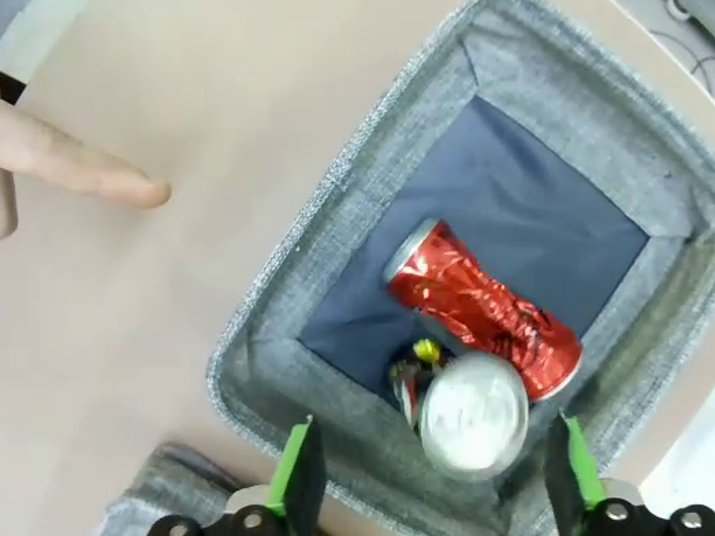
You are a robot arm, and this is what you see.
Q: what sideways direction should the red can at x=483, y=311 move in to be centred in the image horizontally?
A: left
Q: Looking at the gripper camera image, is the dark can at x=462, y=409 narrower than 12 centimetres?
A: yes
Q: relative to the dark can at x=462, y=409, is the red can at x=483, y=311 down or up in the photo
A: up
